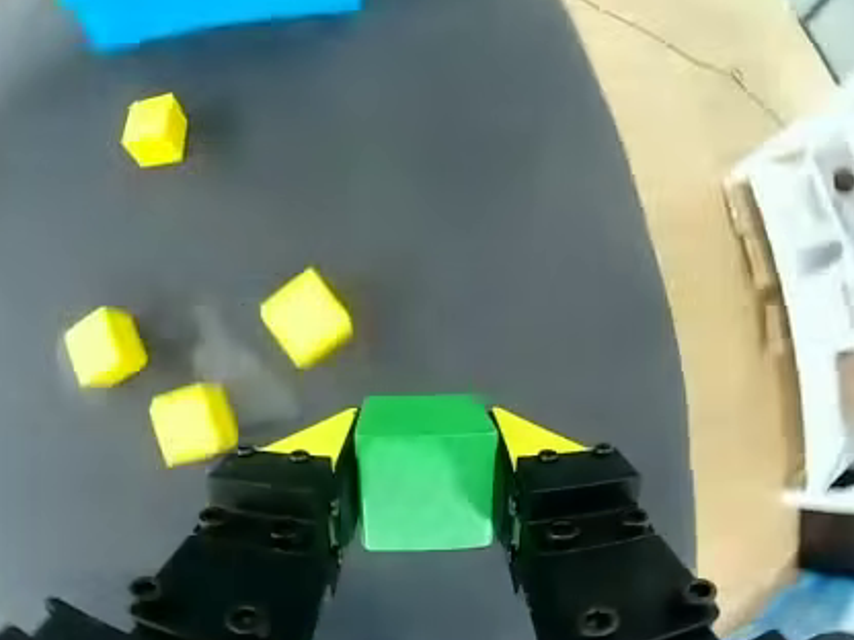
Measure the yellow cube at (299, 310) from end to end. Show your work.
Real size ≈ 3.5 cm
Edge pixels: (283, 288), (330, 350)
Size in pixels = √((330 − 283)² + (350 − 288)²) = 78 px
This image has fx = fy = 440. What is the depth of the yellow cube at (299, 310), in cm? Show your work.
Distance = focal length × real size ÷ size in pixels = 440 × 3.5 ÷ 78 = 19.7 cm
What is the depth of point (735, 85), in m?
1.322
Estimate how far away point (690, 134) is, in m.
1.210
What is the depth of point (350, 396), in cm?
20.1
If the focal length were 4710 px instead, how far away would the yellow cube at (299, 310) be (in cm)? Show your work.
Distance = focal length × real size ÷ size in pixels = 4710 × 3.5 ÷ 78 = 211.3 cm
